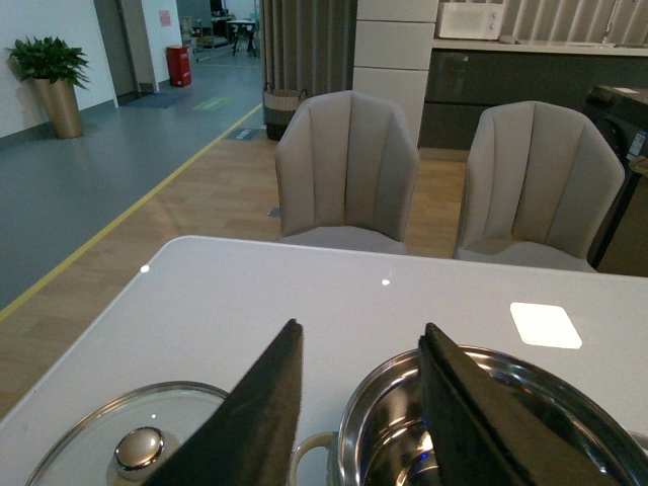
(1) Which is further into the scene, the surface at (338,142) or the silver knob seen at (138,448)?
Solution: the surface at (338,142)
(2) Compare the depth of the surface at (382,110) and the pot seen at (551,403). Which is farther?
Solution: the surface at (382,110)
(3) If you measured straight from the silver knob seen at (138,448) to the surface at (382,110) with a ruler, what would you get, in metres?
Solution: about 1.22 m
(4) Compute the depth of the surface at (311,178) in camera coordinates. Report lengths in metres.
Solution: about 1.44 m
(5) Which one is less deep in the scene, the surface at (571,315) or the surface at (387,239)?
Solution: the surface at (571,315)
(6) Estimate the distance between the camera and the surface at (354,243). Report lengths in metres.
Solution: about 1.42 m
